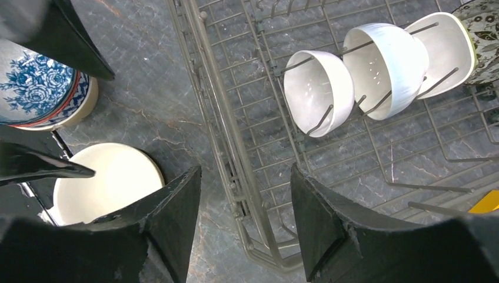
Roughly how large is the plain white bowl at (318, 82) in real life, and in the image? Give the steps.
Actual span ≈ 10.3 cm
Opposite edges: (318, 51), (318, 136)
Apparent span = 136 − 51 = 85 px
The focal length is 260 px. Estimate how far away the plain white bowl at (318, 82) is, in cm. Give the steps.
Depth = focal length × actual span ÷ apparent span = 260 × 10.3 ÷ 85 = 31.5 cm
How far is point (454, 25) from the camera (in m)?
0.310
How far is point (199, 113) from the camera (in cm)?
38.3
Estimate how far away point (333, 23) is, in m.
0.431
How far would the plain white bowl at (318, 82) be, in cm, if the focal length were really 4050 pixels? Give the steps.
Depth = focal length × actual span ÷ apparent span = 4050 × 10.3 ÷ 85 = 490.8 cm
